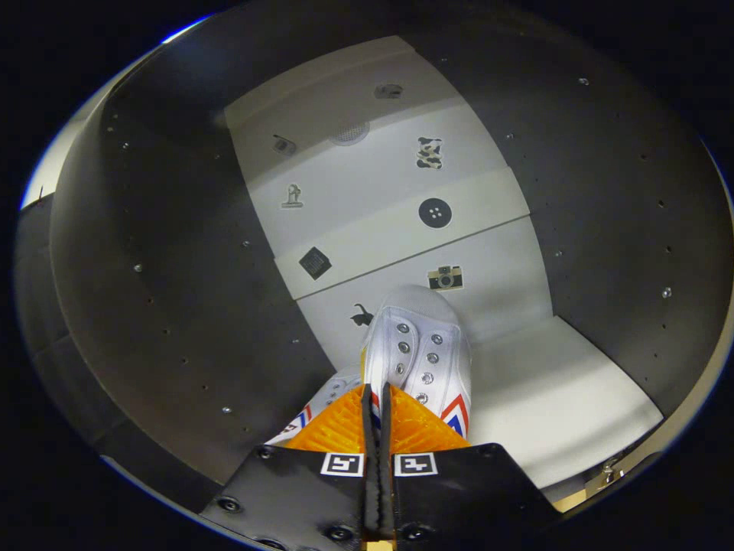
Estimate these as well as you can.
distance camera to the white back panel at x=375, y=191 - 29.1 centimetres
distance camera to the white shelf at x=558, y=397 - 14.7 centimetres
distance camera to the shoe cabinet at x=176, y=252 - 19.6 centimetres
